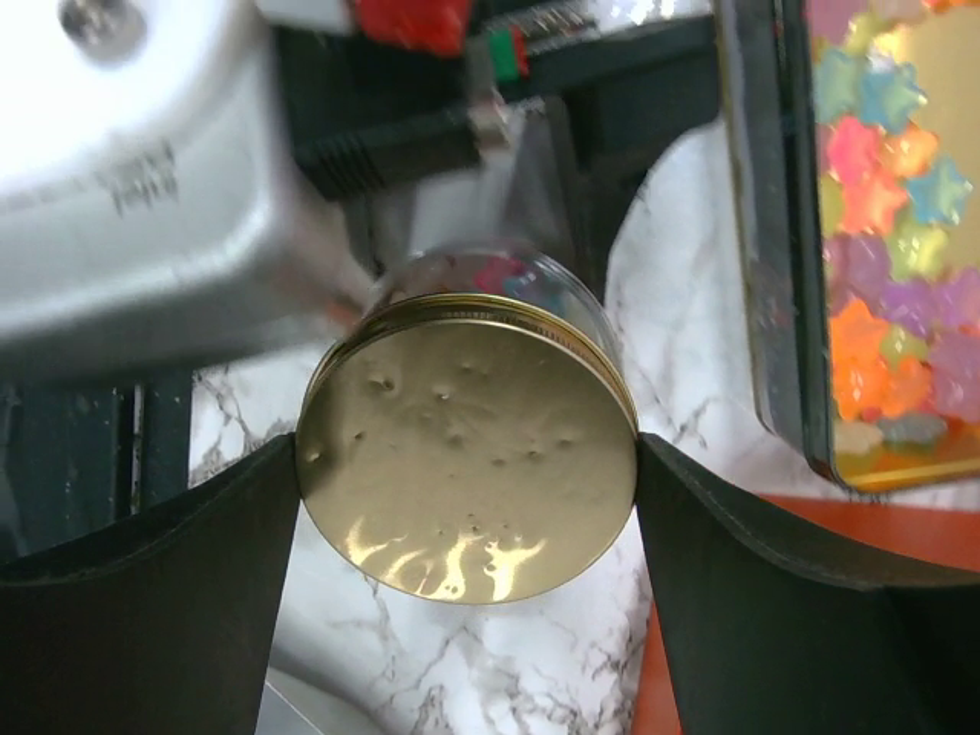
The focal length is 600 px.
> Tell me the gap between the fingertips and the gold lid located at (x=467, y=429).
1.4 centimeters
